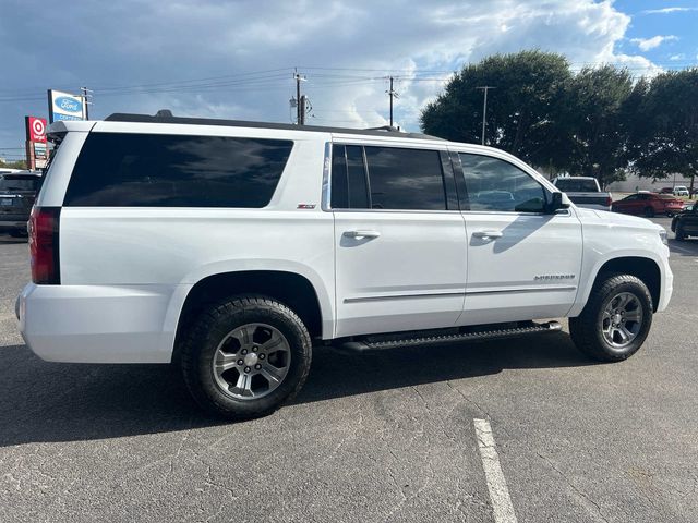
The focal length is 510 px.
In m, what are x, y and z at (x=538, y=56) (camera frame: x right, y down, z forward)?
(14.34, -15.58, 38.75)

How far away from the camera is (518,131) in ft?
132

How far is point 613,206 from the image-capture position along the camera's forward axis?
30.6m

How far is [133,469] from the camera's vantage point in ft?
9.60

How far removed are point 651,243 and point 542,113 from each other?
123 feet

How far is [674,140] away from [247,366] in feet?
137

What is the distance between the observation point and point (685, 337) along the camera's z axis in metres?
5.66

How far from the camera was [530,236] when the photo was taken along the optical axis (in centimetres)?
428

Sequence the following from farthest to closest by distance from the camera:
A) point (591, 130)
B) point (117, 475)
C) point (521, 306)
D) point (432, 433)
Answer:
point (591, 130) > point (521, 306) > point (432, 433) > point (117, 475)

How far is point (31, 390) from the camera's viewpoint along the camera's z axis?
13.1ft

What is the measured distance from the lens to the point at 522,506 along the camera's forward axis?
2629 millimetres

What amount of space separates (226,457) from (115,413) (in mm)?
1077

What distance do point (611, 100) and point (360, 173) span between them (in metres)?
39.2

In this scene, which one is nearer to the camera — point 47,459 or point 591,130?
point 47,459

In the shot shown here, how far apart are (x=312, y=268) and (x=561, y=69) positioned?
4072 centimetres

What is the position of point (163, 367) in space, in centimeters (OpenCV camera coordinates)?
(-165, 94, 454)

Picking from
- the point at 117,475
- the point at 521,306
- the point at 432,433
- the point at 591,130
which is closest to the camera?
the point at 117,475

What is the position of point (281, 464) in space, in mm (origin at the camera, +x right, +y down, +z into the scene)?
(-393, 1192, 2998)

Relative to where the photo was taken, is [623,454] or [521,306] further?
[521,306]

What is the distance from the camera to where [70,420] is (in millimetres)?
3516

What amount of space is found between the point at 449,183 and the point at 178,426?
107 inches

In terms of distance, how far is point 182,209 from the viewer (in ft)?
10.7

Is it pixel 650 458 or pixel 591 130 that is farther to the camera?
pixel 591 130
